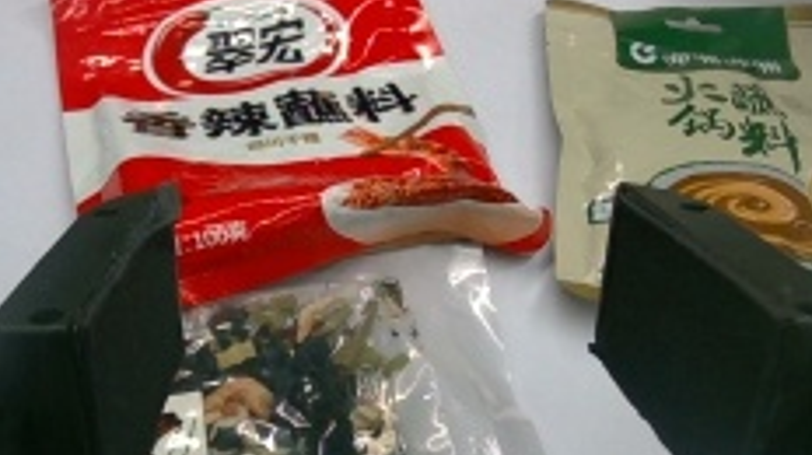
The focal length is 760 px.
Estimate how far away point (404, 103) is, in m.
0.294
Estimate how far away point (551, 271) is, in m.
0.245
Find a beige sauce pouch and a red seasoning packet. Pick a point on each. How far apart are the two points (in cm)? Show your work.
Beige sauce pouch: at (715, 103), depth ~ 28.6 cm
Red seasoning packet: at (257, 82), depth ~ 30.2 cm
Gap across the image ~ 17.6 cm
Depth gap = 30.2 - 28.6 = 1.6 cm
Straight-line distance = sqrt(gap across the image**2 + depth gap**2) = sqrt(17.6**2 + 1.6**2) = 17.7 cm
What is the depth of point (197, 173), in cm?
24.0
